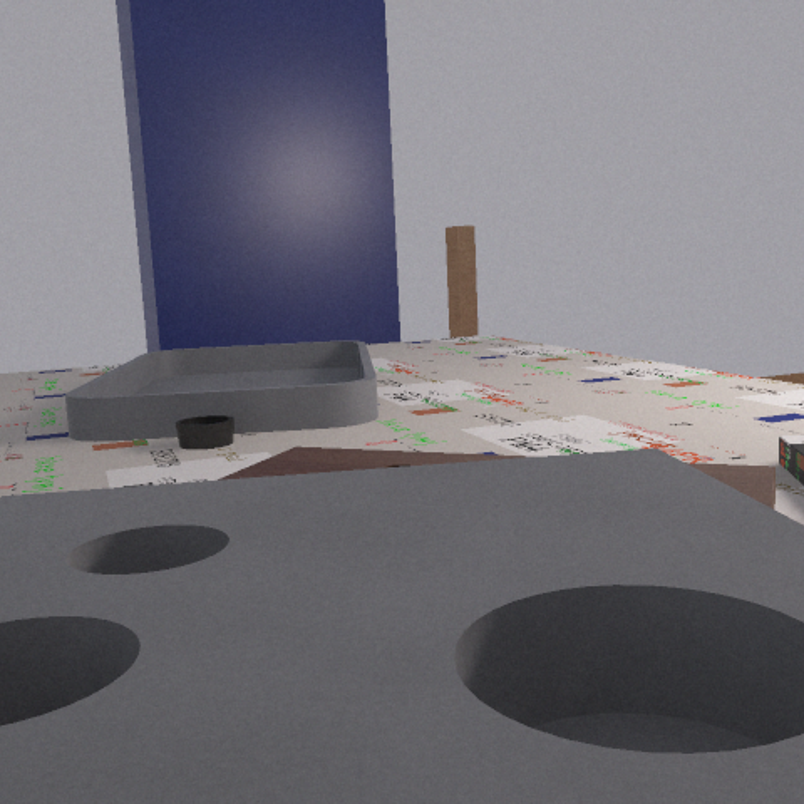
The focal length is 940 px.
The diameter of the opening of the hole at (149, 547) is 2.0 centimeters.
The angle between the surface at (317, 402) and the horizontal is 90°.
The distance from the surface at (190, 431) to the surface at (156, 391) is 24.9 centimeters.
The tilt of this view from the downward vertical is 81°.
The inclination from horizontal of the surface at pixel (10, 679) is 90°.
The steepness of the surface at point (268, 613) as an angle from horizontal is 0°.
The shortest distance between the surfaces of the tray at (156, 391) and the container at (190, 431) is 1.1 centimeters.
